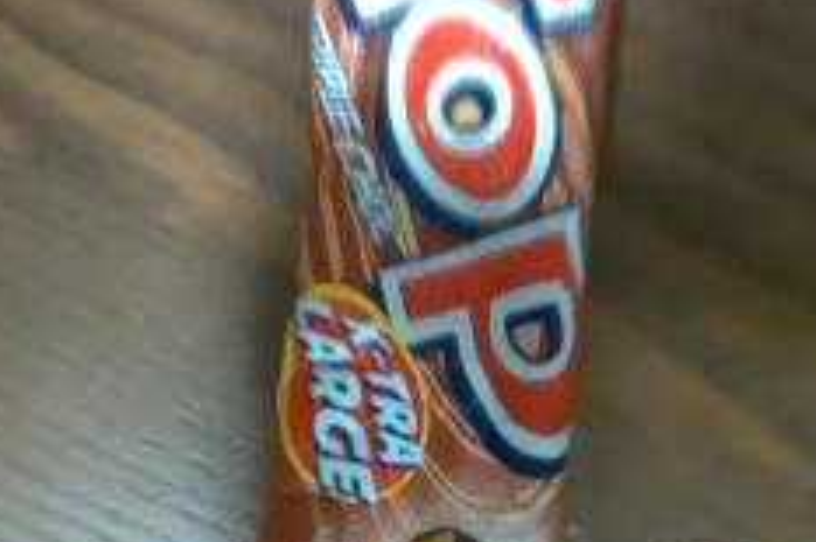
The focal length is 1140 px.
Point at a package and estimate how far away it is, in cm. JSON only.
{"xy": [485, 236], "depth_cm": 16.1}
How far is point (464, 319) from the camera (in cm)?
16.0
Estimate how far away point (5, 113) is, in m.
0.19
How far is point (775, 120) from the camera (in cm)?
17.3
